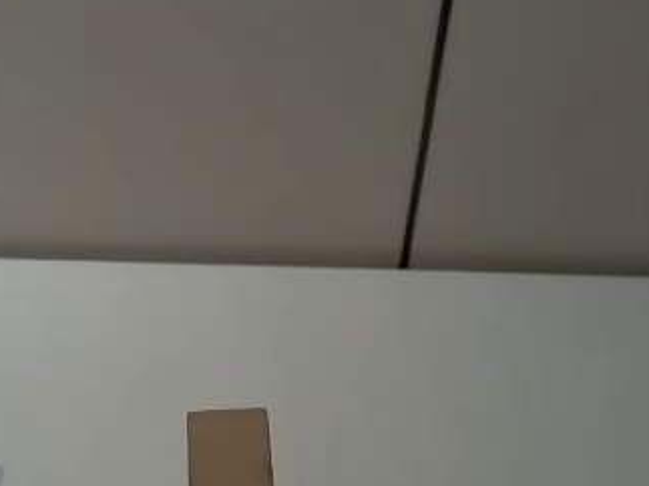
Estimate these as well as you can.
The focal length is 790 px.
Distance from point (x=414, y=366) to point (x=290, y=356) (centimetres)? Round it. ~5 centimetres
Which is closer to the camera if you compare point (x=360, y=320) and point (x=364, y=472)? point (x=364, y=472)
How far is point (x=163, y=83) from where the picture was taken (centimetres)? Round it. ~34 centimetres
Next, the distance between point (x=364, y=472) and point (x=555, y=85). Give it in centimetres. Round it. ~17 centimetres
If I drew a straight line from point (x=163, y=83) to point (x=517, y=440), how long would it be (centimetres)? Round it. ~21 centimetres
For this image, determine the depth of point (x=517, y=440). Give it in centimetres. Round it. ~33 centimetres
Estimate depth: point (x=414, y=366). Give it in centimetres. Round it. ~35 centimetres
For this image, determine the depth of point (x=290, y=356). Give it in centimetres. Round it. ~35 centimetres
